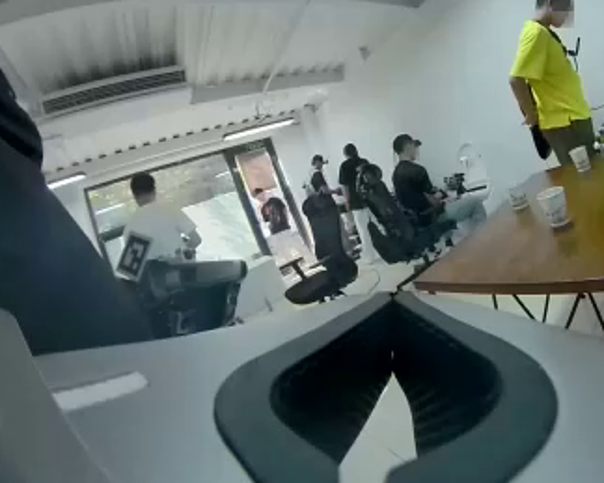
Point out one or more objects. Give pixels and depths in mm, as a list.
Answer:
- cup (554, 207): 509 mm
- table (578, 243): 427 mm

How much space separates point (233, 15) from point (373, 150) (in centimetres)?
263.3

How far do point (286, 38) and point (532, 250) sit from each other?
3.166m

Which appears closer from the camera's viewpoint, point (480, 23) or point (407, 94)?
point (480, 23)

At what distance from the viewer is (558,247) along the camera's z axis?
47.3 cm

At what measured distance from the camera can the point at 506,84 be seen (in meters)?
1.813

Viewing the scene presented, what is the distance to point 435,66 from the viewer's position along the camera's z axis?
2391 millimetres

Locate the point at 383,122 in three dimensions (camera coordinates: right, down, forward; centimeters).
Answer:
(106.2, -160.9, 350.6)

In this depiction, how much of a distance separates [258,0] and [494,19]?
212.6 centimetres

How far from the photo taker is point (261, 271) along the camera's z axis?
3.945 meters

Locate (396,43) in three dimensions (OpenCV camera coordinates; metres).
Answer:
(1.033, -2.364, 2.708)

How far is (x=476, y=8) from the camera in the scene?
1.655m

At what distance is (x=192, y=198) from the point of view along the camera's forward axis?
4.847 meters

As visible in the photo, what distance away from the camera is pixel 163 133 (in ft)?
13.741

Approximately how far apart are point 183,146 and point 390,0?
3.818 meters

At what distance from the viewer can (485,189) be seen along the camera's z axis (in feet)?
7.668

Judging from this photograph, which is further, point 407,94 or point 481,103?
point 407,94

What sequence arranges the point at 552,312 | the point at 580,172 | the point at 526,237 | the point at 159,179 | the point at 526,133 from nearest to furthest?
the point at 526,237
the point at 580,172
the point at 552,312
the point at 526,133
the point at 159,179
